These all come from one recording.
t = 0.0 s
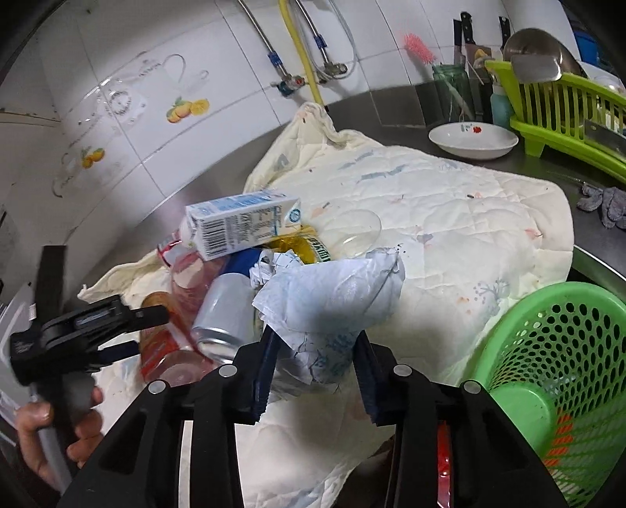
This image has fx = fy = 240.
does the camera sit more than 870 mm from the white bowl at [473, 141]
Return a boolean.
False
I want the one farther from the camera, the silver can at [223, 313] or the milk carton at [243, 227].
The milk carton
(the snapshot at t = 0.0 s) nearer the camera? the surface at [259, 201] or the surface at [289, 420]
The surface at [289, 420]
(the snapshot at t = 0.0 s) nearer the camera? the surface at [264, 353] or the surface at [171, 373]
The surface at [264, 353]
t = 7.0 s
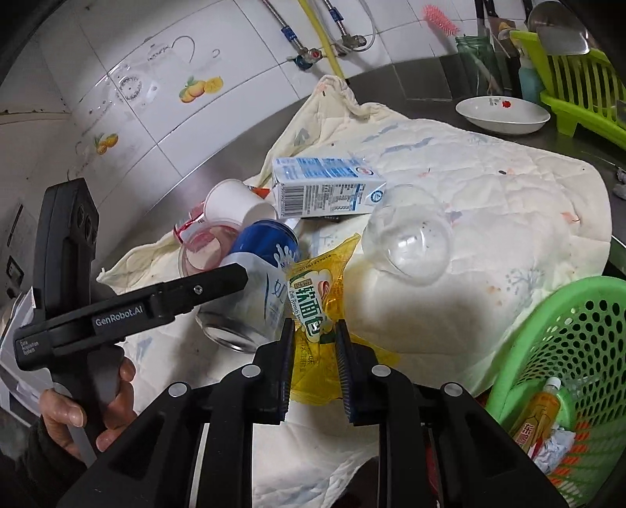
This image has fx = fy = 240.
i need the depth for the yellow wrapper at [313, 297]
About 127 mm
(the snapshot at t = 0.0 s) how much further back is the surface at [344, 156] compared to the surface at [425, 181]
About 188 mm
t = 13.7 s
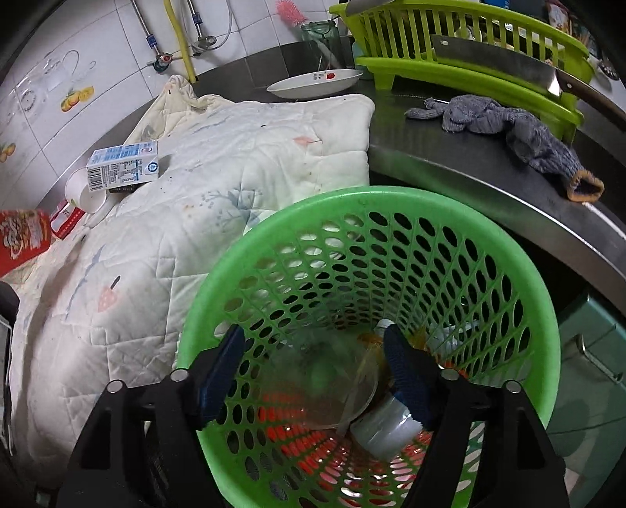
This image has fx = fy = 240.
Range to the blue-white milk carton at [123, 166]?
About 218 mm
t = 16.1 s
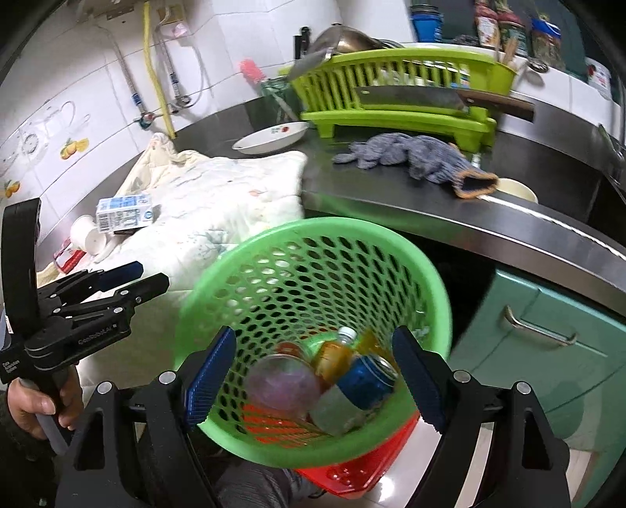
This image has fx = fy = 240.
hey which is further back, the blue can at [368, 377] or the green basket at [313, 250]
The green basket
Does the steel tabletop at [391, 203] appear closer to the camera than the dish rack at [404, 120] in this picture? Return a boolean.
True
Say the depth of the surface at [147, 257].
About 270 mm
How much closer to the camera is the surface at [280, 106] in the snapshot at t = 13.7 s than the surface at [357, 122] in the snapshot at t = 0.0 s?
289 mm
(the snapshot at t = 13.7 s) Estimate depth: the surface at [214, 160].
About 227 mm
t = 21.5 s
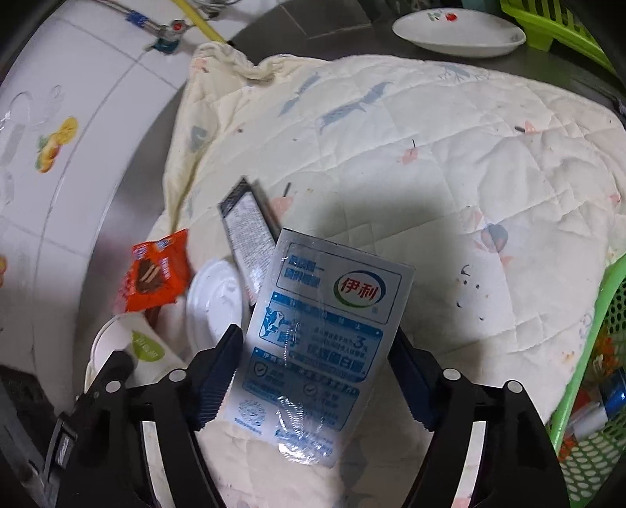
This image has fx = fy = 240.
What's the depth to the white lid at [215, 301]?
About 219 mm
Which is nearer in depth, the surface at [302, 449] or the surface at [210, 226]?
The surface at [302, 449]
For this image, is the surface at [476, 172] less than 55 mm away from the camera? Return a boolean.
False
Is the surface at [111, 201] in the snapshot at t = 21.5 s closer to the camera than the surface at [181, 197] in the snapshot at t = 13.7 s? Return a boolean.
False
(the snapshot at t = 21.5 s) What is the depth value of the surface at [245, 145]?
About 279 mm
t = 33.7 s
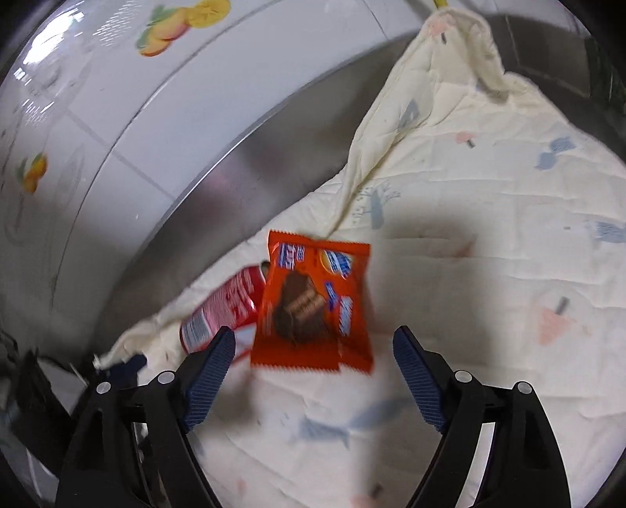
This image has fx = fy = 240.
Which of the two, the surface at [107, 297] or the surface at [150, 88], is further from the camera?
The surface at [107, 297]
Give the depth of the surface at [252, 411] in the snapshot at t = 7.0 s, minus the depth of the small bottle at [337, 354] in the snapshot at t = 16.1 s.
-285 mm
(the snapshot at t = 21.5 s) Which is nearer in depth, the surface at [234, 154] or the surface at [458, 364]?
The surface at [458, 364]
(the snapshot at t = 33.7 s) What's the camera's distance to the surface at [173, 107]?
About 174 mm
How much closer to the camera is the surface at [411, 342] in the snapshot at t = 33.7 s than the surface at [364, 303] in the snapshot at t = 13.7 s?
222 mm
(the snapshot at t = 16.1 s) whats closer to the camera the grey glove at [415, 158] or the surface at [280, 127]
The grey glove at [415, 158]
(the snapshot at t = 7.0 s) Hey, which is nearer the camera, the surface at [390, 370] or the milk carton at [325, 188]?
The surface at [390, 370]
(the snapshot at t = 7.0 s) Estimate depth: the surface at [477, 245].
About 158 mm
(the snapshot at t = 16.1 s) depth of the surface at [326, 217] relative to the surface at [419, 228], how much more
About 60 mm
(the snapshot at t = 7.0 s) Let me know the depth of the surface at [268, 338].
About 167 mm
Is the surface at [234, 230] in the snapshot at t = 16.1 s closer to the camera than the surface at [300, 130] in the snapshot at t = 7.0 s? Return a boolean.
True
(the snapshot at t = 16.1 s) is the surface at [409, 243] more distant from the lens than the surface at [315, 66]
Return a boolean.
False
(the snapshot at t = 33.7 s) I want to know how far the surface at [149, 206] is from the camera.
About 234 mm
